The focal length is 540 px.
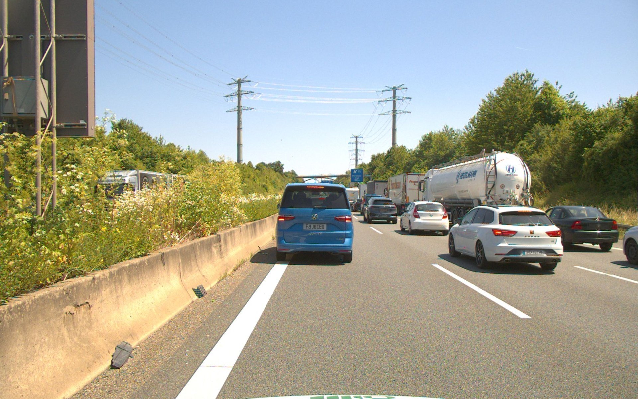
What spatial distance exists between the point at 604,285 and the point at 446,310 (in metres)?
4.35

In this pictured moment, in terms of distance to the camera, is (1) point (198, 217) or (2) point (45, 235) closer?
(2) point (45, 235)

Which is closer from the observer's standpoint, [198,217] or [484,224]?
[198,217]

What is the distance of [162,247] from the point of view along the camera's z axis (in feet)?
25.3

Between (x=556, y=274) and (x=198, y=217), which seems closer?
(x=198, y=217)

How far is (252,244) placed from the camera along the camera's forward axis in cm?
1488

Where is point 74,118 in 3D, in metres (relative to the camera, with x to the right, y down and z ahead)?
(-2.77, -0.82, 5.95)

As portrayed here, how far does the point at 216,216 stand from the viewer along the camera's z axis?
10.8m

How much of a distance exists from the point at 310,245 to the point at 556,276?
17.5 feet

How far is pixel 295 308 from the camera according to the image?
25.0 ft

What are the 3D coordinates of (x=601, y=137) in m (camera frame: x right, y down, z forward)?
(19.05, -3.82, 36.80)

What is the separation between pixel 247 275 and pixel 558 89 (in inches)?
2408

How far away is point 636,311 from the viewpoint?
7.67m

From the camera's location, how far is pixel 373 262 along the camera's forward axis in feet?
44.0

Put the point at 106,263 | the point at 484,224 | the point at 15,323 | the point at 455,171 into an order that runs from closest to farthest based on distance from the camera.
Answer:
1. the point at 15,323
2. the point at 106,263
3. the point at 484,224
4. the point at 455,171

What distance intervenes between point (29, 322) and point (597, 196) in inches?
1544

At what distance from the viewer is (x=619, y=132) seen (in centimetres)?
3571

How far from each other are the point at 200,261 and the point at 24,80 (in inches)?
154

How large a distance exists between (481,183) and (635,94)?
20.7 m

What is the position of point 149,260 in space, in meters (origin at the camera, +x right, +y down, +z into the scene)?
(-2.07, 0.72, 6.35)

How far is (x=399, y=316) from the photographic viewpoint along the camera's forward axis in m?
7.07

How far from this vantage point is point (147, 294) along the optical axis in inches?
243

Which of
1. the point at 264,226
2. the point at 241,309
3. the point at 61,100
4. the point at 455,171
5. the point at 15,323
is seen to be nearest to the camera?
the point at 15,323
